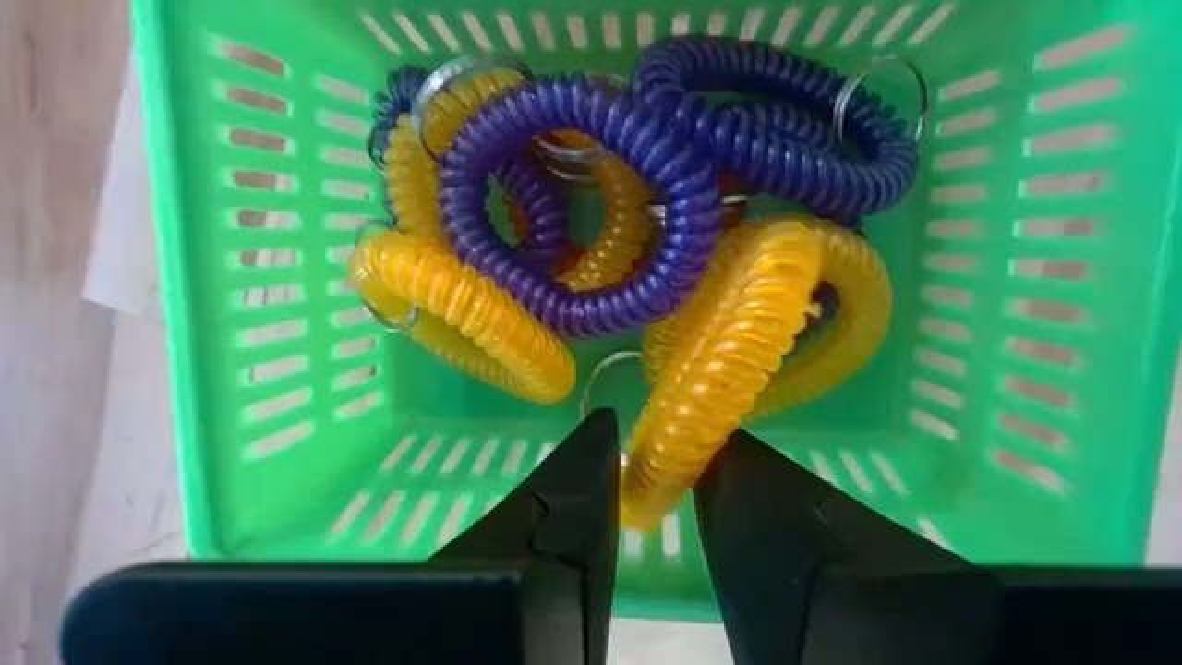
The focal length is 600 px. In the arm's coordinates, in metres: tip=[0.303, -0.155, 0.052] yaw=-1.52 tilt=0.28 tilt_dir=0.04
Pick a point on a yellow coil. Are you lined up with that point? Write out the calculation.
Yellow coil: at (728, 370)
Where the gripper would land: (650, 441)
Error right in the image ≈ 0.010 m
Error up in the image ≈ 0.016 m
Image right, in the arm's axes = (cos(yaw), sin(yaw)) = (cos(-1.52), sin(-1.52)) = (0.051, -0.999)
Image up, in the arm's axes = (-sin(yaw), cos(yaw)) = (0.999, 0.051)
Move = error right * image right + error up * image up = 0.010 * (0.051, -0.999) + 0.016 * (0.999, 0.051) = (0.016, -0.009) m
New position = tip + move = (0.303, -0.155) + (0.016, -0.009) = (0.319, -0.164) m
Length of the move = sqrt(0.016^2 + (-0.009)^2) = 0.018 m
Lined up (within 0.02 m)? 0.018 < 0.02, so yes
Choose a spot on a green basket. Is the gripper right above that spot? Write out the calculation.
Green basket: at (1035, 278)
Where the gripper would land: (650, 441)
Error right in the image ≈ 0.066 m
Error up in the image ≈ 0.030 m
Image right, in the arm's axes = (cos(yaw), sin(yaw)) = (cos(-1.52), sin(-1.52)) = (0.051, -0.999)
Image up, in the arm's axes = (-sin(yaw), cos(yaw)) = (0.999, 0.051)
Move = error right * image right + error up * image up = 0.066 * (0.051, -0.999) + 0.030 * (0.999, 0.051) = (0.033, -0.064) m
New position = tip + move = (0.303, -0.155) + (0.033, -0.064) = (0.336, -0.219) m
Length of the move = sqrt(0.033^2 + (-0.064)^2) = 0.072 m
Lined up (within 0.02 m)? 0.072 >= 0.02, so no
